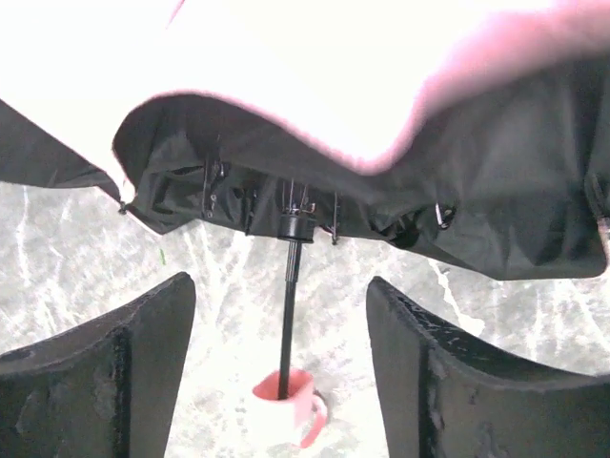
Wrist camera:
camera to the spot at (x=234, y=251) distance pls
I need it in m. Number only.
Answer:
0.296
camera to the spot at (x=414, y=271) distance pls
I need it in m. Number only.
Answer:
0.292
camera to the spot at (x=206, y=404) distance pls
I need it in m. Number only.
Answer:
0.315
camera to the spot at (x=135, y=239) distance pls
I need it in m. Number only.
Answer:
0.299
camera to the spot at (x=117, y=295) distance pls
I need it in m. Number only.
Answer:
0.306
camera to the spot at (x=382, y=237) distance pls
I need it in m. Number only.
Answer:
0.280
